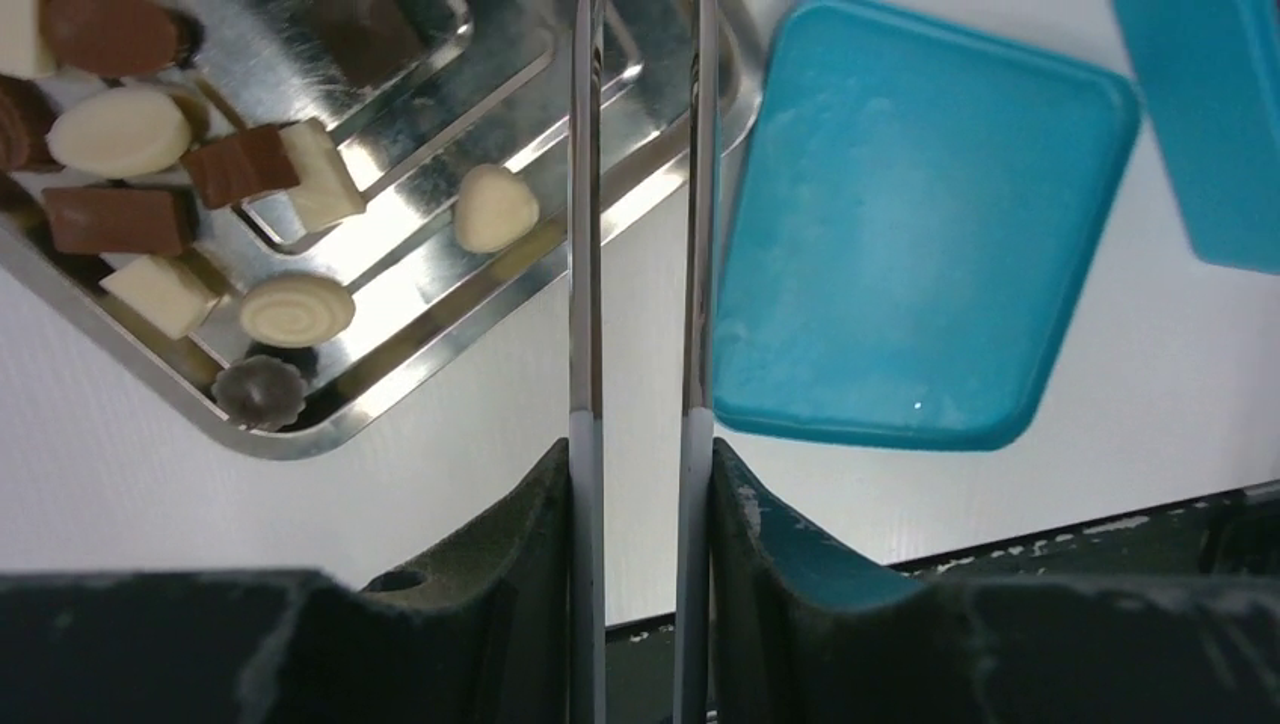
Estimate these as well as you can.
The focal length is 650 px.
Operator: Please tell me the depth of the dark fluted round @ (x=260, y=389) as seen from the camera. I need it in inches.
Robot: 9.2 inches
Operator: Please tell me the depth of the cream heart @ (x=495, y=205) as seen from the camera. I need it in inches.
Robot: 9.4 inches
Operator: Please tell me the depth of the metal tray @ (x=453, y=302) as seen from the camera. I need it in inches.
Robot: 10.1 inches
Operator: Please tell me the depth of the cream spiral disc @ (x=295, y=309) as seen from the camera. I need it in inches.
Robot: 9.2 inches
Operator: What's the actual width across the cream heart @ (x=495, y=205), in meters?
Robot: 0.032 meters
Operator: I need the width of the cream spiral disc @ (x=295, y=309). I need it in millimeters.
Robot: 27 millimeters
